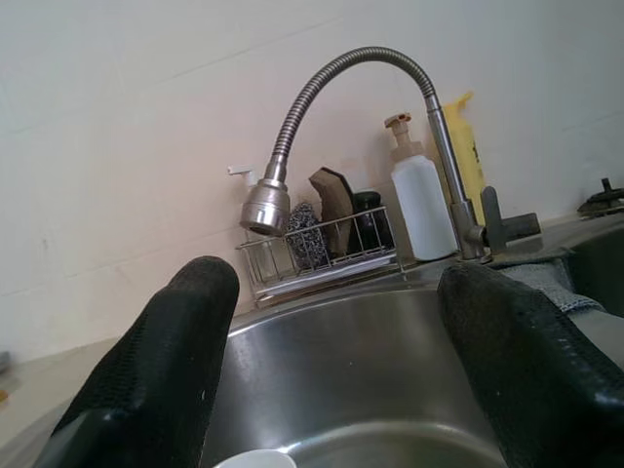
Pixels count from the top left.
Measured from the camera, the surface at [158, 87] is 58.3 cm away.
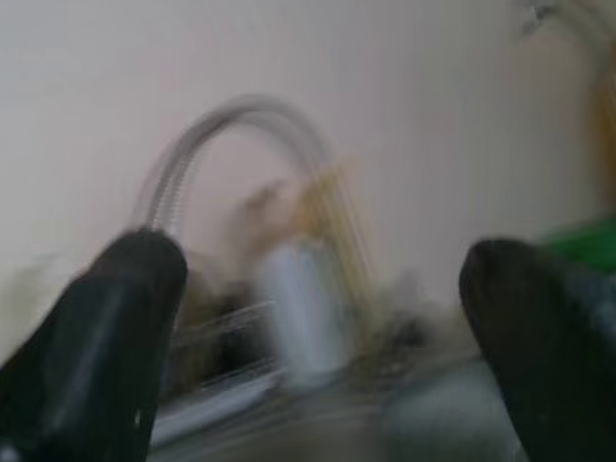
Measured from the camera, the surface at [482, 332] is 10.1 cm away.
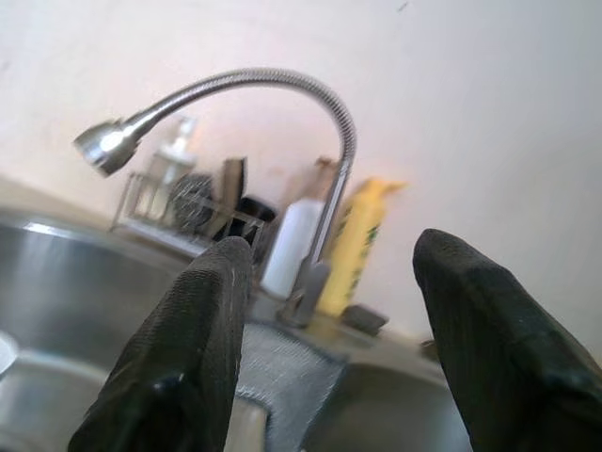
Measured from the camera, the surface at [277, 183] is 56.1 cm away.
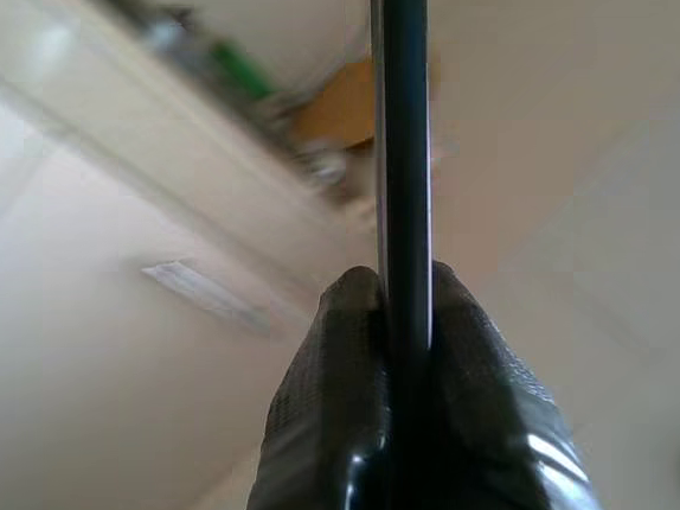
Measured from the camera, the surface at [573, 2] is 75.3 cm away.
